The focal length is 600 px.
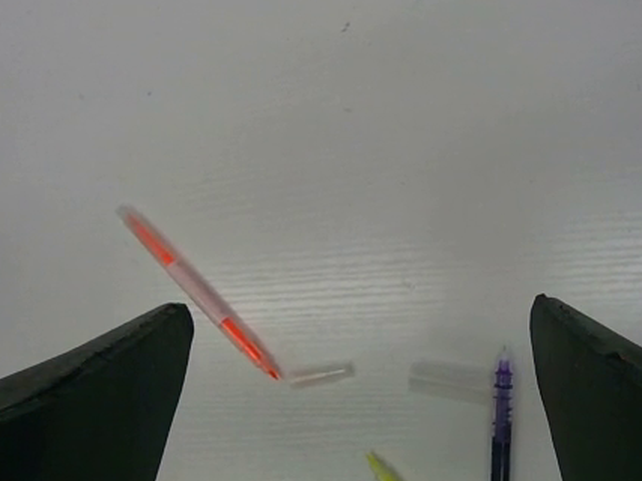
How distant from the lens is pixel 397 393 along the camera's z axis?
12.22 inches

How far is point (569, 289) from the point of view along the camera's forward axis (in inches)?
11.32

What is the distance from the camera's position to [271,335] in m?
0.338

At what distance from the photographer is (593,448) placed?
0.103 meters

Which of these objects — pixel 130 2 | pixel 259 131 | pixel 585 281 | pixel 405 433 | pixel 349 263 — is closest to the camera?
pixel 585 281

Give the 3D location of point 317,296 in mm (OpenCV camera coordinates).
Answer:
(-1, 31, 332)

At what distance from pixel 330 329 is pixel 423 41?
0.169 metres

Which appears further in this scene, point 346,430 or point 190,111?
point 190,111

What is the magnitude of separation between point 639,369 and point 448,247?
0.721ft

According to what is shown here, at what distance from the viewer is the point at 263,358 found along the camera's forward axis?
33.7cm

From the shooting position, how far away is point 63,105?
406 mm

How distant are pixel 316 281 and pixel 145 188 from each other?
0.127 metres

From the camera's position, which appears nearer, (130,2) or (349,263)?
(349,263)

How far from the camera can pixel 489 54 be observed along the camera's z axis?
12.41 inches

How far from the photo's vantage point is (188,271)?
360 mm

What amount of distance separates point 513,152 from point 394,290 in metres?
0.097

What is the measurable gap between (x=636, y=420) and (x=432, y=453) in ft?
0.759

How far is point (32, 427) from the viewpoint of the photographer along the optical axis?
0.087m

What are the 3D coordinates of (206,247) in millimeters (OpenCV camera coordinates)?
(-66, 4, 358)

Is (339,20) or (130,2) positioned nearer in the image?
(339,20)

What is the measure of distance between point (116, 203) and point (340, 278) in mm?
154

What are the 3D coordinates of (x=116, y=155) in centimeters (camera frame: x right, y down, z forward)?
(-12.8, -5.3, 38.7)

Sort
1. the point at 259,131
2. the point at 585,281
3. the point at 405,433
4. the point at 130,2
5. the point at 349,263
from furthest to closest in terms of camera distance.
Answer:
the point at 130,2
the point at 259,131
the point at 349,263
the point at 405,433
the point at 585,281
